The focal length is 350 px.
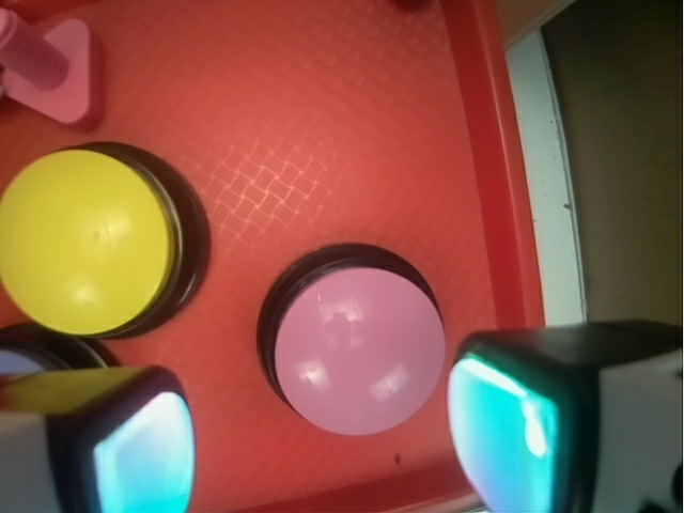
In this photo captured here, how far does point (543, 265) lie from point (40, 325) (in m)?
0.26

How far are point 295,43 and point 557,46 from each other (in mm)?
143

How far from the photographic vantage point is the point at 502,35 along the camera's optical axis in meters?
0.16

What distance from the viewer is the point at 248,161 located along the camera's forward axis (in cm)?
16.6

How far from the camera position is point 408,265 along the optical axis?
0.549ft

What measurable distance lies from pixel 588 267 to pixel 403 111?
13.8cm

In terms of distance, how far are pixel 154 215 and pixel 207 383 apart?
8.9 centimetres

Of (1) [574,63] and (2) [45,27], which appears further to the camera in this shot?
(1) [574,63]

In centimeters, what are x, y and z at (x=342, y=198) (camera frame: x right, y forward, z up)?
(0.9, 17.3, 3.1)

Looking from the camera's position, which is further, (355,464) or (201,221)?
(355,464)

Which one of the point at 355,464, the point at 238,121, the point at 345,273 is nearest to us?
the point at 345,273

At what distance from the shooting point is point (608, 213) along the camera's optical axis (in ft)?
0.57

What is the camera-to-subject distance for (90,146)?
138 millimetres

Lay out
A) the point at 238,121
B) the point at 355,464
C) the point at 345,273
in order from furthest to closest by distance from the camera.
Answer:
the point at 355,464, the point at 238,121, the point at 345,273

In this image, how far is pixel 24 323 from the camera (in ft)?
0.50

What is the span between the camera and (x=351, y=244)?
164 mm

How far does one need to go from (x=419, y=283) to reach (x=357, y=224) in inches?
1.69

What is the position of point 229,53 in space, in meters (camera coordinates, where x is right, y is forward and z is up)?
(-0.045, 0.161, 0.098)

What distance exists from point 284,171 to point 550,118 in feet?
0.49

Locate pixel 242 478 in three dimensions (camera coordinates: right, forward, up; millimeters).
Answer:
(-43, 179, -113)

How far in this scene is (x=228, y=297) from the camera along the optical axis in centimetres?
17.0

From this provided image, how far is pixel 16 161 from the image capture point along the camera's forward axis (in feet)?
0.50
